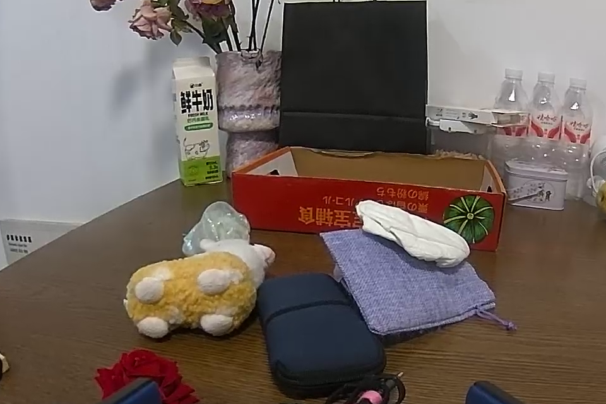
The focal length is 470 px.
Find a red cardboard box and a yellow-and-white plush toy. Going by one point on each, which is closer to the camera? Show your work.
Red cardboard box: at (294, 189), depth ≈ 55.1 cm
Yellow-and-white plush toy: at (210, 291), depth ≈ 33.4 cm
Depths: 33.4 < 55.1
Closer to the camera: yellow-and-white plush toy
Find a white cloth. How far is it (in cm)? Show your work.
Position in the image: (427, 240)
Edges: (357, 212), (467, 257)
Span in the image = √((467 − 357)² + (257 − 212)²) = 119 px
Actual span ≈ 10.2 cm
Distance = focal length × actual span / span in the image = 470 × 10.2 / 119 = 40.3 cm
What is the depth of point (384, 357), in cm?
29.5
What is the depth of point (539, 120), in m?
0.73
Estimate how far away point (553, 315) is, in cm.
38.4
